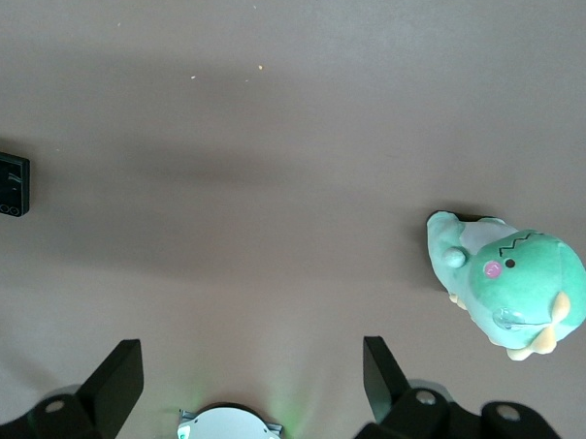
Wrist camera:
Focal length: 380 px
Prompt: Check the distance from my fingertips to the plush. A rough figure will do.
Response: around 303 mm

